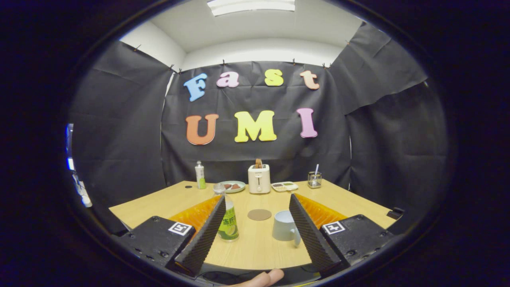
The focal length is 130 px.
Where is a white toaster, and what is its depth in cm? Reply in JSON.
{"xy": [259, 179], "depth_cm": 67.6}
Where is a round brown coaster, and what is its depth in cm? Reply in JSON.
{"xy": [259, 215], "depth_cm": 42.4}
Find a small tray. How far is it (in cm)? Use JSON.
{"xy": [284, 186], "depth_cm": 75.3}
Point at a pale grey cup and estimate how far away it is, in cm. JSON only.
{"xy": [285, 225], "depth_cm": 25.9}
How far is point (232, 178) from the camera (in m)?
0.965
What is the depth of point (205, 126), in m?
1.010
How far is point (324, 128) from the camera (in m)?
1.027
